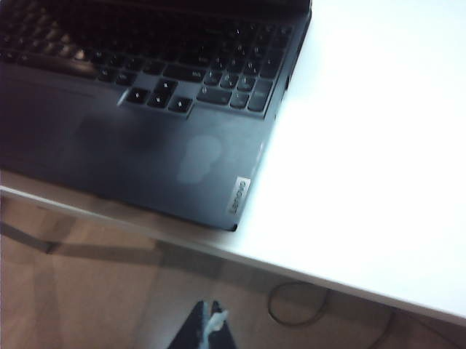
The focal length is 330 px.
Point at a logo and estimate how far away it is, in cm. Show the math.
Location: (242, 185)
Edges: (232, 214), (244, 177)
Span in pixels = √((244 − 232)² + (214 − 177)²) = 39 px
True span ≈ 2.9 cm
Depth = focal length × true span / span in pixels = 330 × 2.9 / 39 = 24.5 cm
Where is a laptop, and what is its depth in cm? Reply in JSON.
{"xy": [141, 103], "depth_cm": 29.2}
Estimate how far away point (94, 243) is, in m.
1.051
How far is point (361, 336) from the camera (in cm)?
85.5
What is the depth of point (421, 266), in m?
0.222
